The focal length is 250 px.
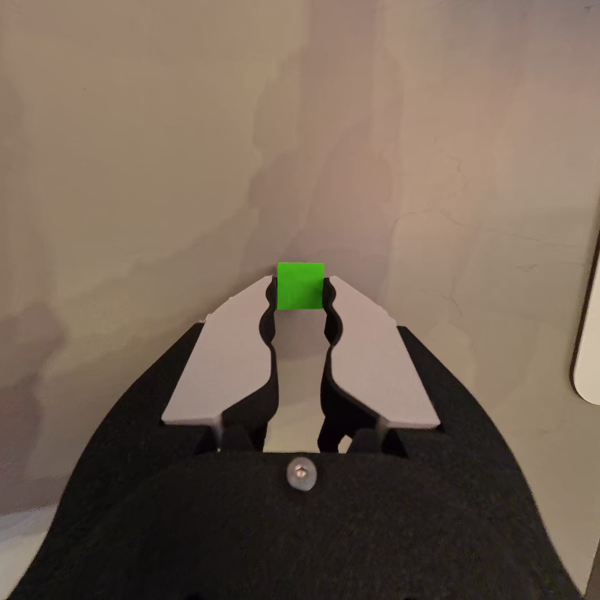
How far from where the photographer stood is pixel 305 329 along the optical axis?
0.627 ft

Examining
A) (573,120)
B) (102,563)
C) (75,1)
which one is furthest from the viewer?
(573,120)

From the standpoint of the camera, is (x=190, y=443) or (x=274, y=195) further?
(x=274, y=195)

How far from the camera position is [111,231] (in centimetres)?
17.1

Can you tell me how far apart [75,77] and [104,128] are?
0.03 metres

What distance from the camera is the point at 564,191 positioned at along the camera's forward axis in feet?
0.64

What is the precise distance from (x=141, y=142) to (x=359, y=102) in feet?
0.49

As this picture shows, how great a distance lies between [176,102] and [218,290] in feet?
0.41

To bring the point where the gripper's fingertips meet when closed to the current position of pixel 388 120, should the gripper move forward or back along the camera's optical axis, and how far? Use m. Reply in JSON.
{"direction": "forward", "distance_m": 0.035}

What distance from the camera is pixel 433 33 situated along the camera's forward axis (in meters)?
0.17

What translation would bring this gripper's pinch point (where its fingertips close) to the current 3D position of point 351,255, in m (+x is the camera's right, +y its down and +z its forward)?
(0.038, -0.023, 0.044)

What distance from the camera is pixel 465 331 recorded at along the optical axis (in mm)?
202

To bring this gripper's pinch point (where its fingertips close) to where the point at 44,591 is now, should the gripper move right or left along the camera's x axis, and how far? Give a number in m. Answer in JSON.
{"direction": "left", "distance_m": 0.040}

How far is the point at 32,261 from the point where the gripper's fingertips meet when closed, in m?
0.18

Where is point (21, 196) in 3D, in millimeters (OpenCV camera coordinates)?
(-181, -67, 163)

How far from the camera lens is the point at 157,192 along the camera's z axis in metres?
0.17

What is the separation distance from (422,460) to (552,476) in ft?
0.95

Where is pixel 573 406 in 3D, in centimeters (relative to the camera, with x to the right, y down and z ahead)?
(23.7, 9.2, 21.8)

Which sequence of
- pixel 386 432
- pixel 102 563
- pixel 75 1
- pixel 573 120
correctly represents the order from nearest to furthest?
pixel 102 563
pixel 386 432
pixel 75 1
pixel 573 120

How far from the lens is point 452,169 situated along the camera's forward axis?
0.610ft

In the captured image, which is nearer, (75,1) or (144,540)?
(144,540)

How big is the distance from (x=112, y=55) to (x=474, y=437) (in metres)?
0.26

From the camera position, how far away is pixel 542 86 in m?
0.18

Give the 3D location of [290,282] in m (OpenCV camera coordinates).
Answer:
(-0.005, -0.009, 0.134)

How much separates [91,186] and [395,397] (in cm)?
21.6

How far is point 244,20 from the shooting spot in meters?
0.16

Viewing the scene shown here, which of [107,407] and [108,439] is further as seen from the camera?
[107,407]
